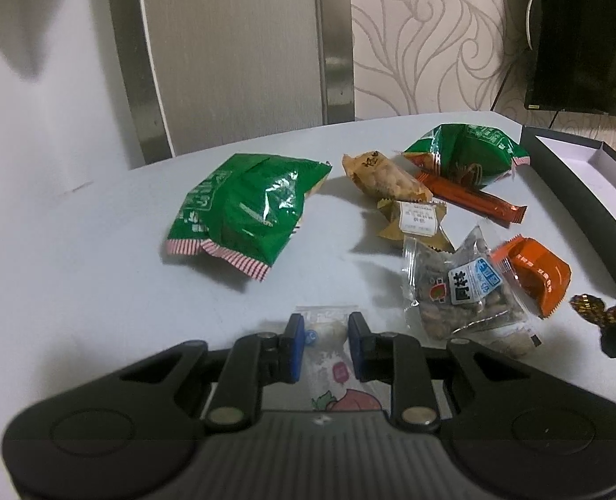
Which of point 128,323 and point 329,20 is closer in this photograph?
point 128,323

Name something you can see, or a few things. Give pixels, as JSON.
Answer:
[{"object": "small clear sachet", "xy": [325, 345]}]

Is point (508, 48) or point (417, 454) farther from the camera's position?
point (508, 48)

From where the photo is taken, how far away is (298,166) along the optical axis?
0.265 metres

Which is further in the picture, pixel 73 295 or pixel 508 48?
pixel 508 48

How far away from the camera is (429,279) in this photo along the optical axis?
0.197 meters

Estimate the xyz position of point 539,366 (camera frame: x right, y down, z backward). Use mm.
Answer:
(143, 74, -159)

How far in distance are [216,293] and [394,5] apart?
0.603 metres

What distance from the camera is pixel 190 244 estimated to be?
0.794 feet

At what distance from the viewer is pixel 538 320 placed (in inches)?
7.31

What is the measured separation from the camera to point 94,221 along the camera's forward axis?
331 millimetres

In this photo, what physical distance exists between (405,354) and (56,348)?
255 millimetres

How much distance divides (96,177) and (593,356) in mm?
756

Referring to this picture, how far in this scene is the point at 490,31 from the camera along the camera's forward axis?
54.4cm

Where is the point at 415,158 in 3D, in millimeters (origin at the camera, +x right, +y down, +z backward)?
(113, -96, -325)

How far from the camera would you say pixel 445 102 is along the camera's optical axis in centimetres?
64.4

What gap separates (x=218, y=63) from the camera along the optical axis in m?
0.454

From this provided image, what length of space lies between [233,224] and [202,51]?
378 millimetres
